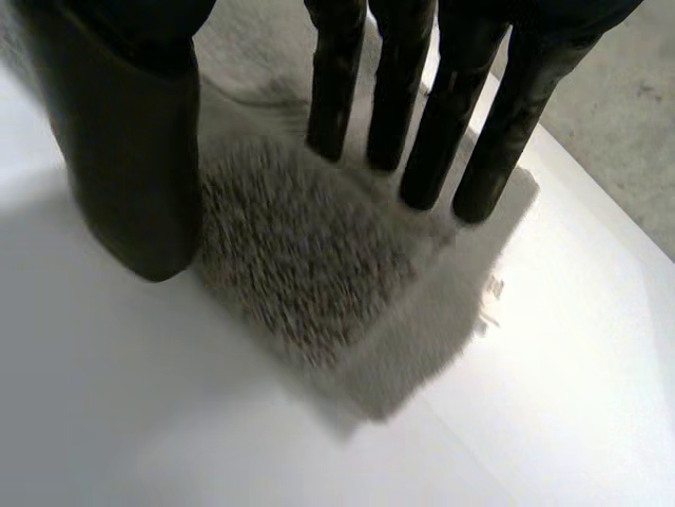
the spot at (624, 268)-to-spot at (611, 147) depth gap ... 16 centimeters.
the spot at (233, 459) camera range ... 12 centimeters.
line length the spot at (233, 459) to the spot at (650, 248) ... 59 centimeters.
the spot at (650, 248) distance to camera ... 52 centimeters.
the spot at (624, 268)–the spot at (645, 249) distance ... 16 centimeters.
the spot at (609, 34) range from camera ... 50 centimeters.
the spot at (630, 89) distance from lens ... 51 centimeters.
